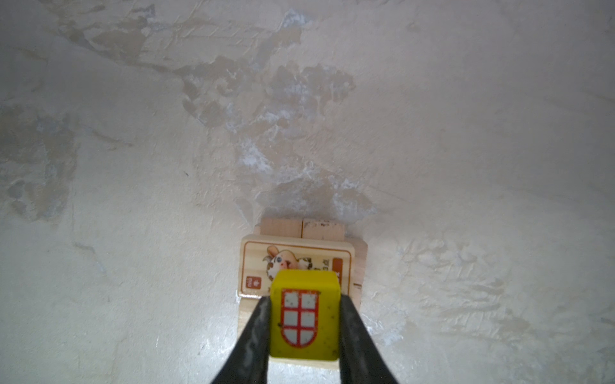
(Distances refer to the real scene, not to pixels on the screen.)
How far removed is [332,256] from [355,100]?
0.11 metres

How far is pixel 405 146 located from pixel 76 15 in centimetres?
27.1

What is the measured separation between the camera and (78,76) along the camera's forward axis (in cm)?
16.9

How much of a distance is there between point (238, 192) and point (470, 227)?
0.543ft

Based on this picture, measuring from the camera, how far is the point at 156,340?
159 millimetres

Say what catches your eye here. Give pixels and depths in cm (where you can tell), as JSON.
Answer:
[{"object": "wood block tower", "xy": [296, 256], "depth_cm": 11.2}, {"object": "yellow cube", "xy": [304, 319]}]

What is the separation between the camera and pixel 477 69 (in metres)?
0.15

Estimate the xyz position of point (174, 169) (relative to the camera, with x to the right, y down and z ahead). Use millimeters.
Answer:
(-97, -14, 163)

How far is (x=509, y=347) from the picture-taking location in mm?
147

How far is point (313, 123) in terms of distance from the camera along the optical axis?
0.16 m

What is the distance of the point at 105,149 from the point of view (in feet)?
0.54

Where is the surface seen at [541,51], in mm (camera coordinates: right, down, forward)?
(166, -90, 152)

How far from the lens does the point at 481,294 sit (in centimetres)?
14.9

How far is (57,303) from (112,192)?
0.292 feet

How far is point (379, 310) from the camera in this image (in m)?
0.15
